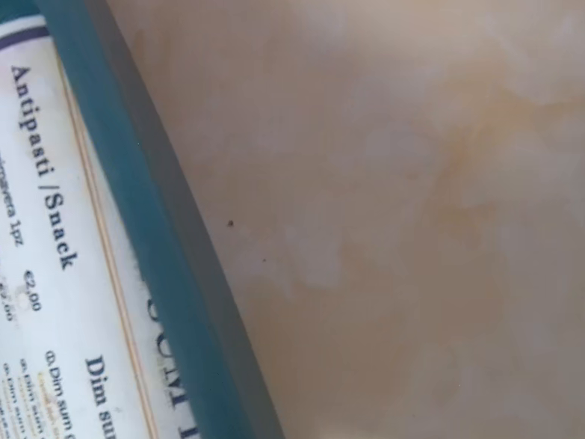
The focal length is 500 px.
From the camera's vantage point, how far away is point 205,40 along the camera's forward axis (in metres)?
0.157

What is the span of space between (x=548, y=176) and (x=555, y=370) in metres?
0.045

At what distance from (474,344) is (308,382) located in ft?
0.146

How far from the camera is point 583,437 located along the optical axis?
0.405ft

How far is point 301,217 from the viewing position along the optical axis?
14.5cm

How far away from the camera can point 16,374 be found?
13.8cm

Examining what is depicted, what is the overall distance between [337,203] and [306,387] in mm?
49

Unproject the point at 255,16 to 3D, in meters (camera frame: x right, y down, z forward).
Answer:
(-0.012, -0.056, 0.156)

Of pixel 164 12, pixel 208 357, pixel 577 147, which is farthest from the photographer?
pixel 164 12

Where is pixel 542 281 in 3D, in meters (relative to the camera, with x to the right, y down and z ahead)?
(0.062, 0.015, 0.130)

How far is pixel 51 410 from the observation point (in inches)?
5.30

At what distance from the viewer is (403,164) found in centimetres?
14.1

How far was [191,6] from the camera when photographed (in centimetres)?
16.0

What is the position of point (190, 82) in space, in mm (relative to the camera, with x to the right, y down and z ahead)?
(-32, -38, 155)

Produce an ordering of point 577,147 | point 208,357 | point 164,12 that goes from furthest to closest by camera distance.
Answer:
point 164,12
point 577,147
point 208,357

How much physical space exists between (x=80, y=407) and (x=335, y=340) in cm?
7.4

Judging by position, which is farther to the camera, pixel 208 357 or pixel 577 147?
pixel 577 147

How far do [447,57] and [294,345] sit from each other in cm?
8.3

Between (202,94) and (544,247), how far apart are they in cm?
10.2

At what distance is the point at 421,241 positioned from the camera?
138 millimetres

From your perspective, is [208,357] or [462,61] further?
[462,61]

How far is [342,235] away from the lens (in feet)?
0.465
